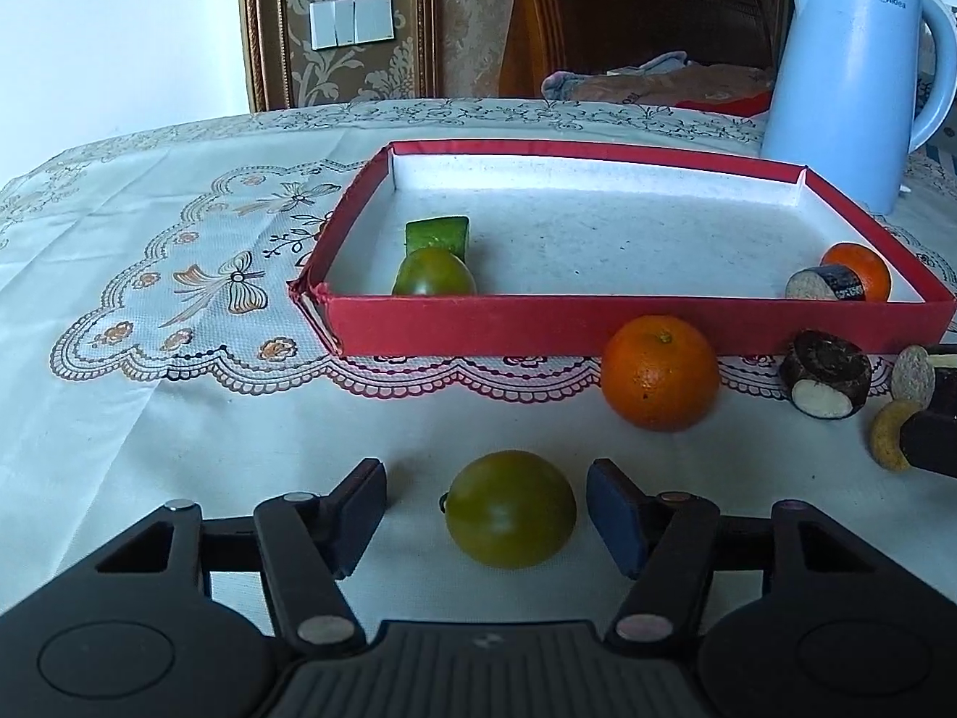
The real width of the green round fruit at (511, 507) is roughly 3.4 cm.
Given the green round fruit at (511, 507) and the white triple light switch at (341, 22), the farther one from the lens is the white triple light switch.
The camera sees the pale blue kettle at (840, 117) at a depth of 36.5 cm.
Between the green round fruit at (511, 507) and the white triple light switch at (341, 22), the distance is 97.7 cm.
